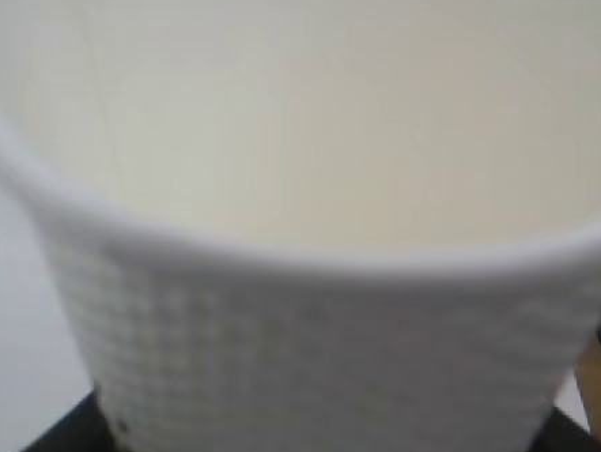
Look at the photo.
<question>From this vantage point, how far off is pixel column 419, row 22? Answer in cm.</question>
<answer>10.9 cm or so.</answer>
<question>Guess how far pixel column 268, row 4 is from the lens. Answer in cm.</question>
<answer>Pixel column 268, row 4 sits about 11.0 cm away.</answer>
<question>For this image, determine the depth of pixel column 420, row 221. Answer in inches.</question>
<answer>Estimated at 4.9 in.</answer>
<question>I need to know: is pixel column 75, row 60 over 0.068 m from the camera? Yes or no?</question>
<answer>Yes.</answer>
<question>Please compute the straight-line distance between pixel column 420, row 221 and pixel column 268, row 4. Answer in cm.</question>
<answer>Around 4.7 cm.</answer>
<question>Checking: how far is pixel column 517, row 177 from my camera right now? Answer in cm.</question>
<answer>Approximately 10.7 cm.</answer>
